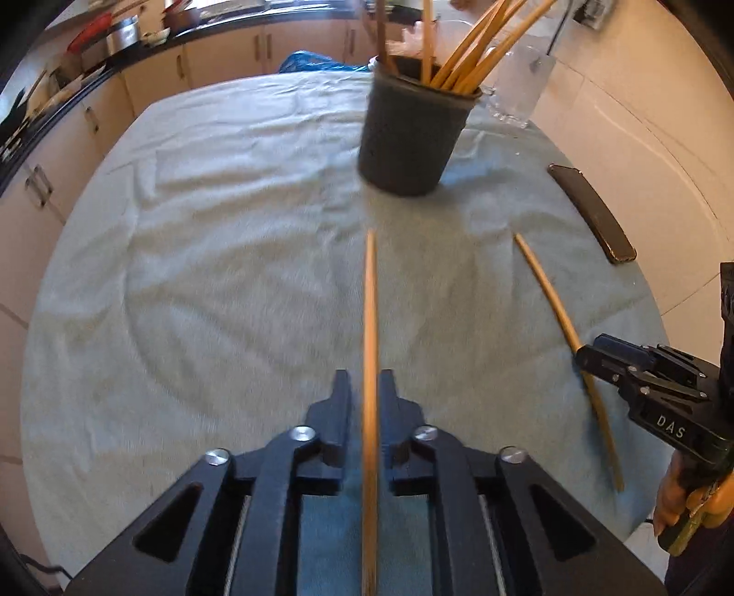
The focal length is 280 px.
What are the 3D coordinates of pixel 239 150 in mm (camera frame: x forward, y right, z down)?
(229, -125, -154)

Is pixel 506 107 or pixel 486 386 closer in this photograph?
pixel 486 386

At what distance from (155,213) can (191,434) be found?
7.27 inches

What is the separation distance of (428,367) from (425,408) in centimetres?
2.4

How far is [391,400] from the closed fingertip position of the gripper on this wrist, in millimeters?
38

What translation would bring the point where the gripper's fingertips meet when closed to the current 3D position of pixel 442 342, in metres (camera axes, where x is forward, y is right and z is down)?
(0.036, 0.047, -0.013)

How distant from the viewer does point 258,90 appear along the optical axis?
1.004 feet

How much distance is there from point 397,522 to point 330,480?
8.9 cm

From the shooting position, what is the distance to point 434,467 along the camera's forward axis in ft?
0.211

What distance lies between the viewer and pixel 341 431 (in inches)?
3.10

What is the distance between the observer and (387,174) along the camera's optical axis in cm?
20.2

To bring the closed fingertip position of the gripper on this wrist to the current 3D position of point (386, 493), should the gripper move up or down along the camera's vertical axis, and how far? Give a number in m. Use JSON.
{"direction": "down", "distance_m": 0.062}

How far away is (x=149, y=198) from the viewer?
192 millimetres

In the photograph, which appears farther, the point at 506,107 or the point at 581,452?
the point at 506,107

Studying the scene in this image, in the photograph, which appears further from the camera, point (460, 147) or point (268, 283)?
point (460, 147)

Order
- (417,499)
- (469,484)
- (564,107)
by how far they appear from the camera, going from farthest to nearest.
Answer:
(564,107) > (417,499) > (469,484)

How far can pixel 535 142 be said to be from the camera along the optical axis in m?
0.330

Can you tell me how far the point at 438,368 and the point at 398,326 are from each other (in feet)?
0.113

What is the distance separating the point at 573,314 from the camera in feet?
0.624

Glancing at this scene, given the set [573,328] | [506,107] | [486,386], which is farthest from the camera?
[506,107]

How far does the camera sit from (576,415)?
0.151 meters

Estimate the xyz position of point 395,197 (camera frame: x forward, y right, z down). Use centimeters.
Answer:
(21.7, 2.5, -8.8)

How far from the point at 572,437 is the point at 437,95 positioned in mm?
246

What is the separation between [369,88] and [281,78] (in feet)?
0.486

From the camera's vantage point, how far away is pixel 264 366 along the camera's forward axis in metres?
0.147

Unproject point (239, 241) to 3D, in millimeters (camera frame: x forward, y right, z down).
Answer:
(181, -88, -45)

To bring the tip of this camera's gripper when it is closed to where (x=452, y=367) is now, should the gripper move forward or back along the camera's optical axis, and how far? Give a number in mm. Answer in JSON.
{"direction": "forward", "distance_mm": 29}
